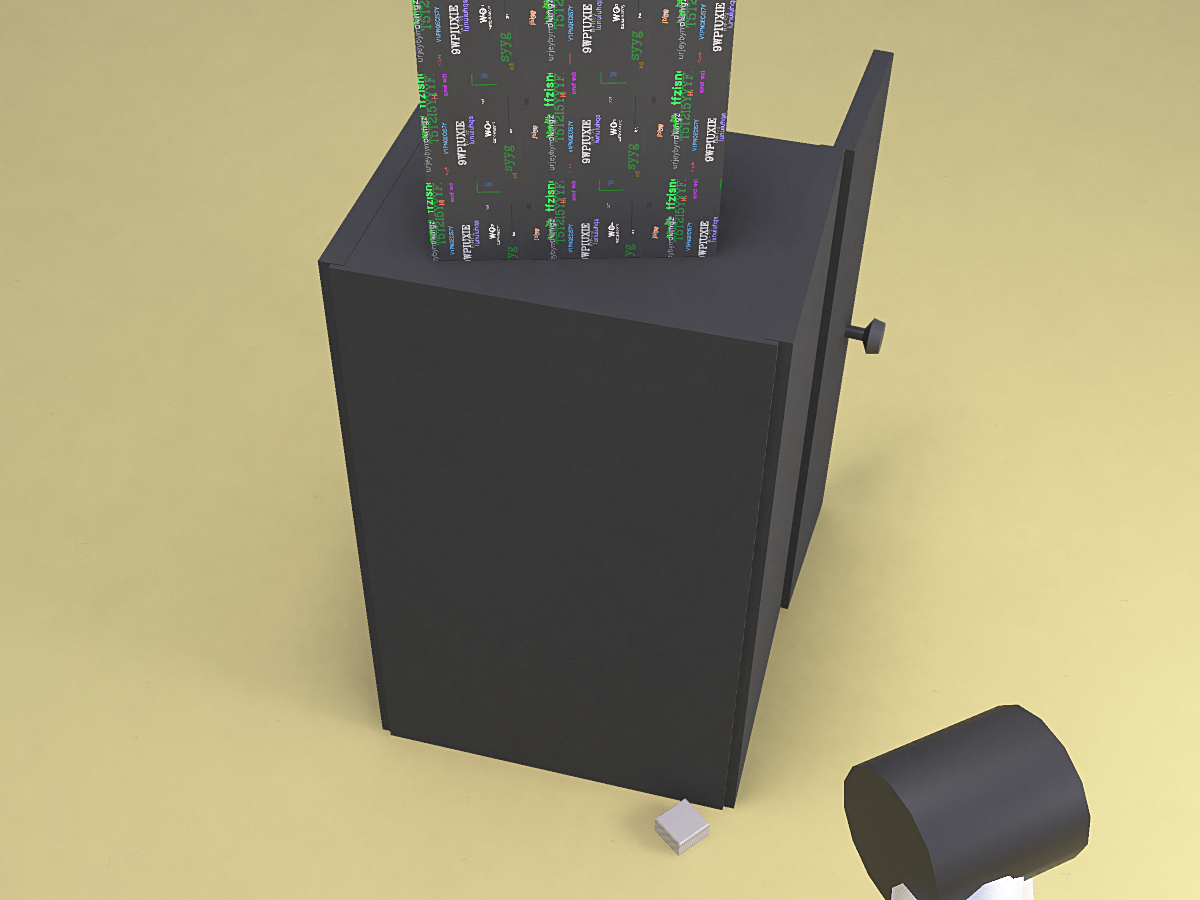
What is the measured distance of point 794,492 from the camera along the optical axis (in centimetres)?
116.0

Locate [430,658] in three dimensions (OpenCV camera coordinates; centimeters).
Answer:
(-12.0, 14.7, 111.3)

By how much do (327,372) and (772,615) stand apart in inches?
20.99

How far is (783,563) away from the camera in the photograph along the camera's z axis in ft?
3.927

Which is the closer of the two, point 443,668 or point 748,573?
point 748,573

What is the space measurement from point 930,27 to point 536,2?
1.309 metres

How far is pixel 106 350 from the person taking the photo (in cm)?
150.8

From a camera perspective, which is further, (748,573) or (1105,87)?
(1105,87)

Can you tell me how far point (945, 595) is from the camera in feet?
4.263

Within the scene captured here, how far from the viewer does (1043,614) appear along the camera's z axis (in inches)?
50.63

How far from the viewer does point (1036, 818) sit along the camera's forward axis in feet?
2.217

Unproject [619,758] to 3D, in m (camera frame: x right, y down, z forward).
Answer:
(0.014, 0.222, 1.137)

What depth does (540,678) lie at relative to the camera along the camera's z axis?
1096mm

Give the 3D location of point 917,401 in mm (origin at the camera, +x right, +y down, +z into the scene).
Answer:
(296, -45, 1471)

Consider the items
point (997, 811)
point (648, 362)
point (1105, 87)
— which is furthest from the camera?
point (1105, 87)

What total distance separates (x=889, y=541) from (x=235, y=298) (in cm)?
68.8

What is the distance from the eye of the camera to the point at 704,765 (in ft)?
3.661

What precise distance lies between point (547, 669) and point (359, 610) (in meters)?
0.251

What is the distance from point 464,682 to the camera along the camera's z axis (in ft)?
3.680

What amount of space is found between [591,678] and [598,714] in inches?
1.55

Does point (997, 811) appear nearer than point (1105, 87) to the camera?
Yes

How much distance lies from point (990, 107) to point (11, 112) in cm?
113.0

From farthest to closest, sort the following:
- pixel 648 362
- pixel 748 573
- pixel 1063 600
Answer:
pixel 1063 600 → pixel 748 573 → pixel 648 362
